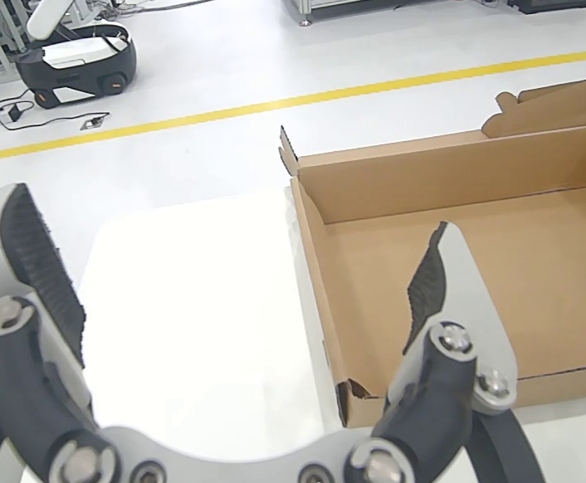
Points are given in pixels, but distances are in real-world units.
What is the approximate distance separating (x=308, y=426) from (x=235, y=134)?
1.774 metres

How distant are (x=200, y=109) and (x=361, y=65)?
0.970m

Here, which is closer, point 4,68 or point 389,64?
point 389,64

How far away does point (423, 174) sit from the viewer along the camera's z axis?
418 millimetres

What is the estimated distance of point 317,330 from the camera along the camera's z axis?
355 mm

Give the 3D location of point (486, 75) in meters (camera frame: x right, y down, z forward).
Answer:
(0.989, -0.845, 2.091)

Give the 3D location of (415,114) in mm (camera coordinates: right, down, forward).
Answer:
(571, -596, 1905)

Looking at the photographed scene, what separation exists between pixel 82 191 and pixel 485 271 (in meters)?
1.770

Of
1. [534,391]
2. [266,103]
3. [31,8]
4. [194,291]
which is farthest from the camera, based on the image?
[31,8]

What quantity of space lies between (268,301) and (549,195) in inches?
12.20

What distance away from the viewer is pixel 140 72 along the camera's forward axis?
256.1cm

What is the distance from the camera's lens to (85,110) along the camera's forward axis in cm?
223.8

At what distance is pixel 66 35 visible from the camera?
87.45 inches

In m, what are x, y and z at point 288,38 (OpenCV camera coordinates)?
(-0.021, -1.426, 2.704)

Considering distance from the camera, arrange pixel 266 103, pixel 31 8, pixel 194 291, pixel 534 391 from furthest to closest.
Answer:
pixel 31 8 > pixel 266 103 > pixel 194 291 > pixel 534 391

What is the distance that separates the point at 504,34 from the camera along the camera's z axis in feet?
7.894

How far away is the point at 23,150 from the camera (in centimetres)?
199.8

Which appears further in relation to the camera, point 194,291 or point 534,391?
point 194,291

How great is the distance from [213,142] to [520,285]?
170.9cm

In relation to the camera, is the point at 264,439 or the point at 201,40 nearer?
the point at 264,439

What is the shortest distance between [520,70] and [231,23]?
2.104 metres

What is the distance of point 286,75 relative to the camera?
2.310 metres

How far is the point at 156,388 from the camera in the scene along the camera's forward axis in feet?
1.049
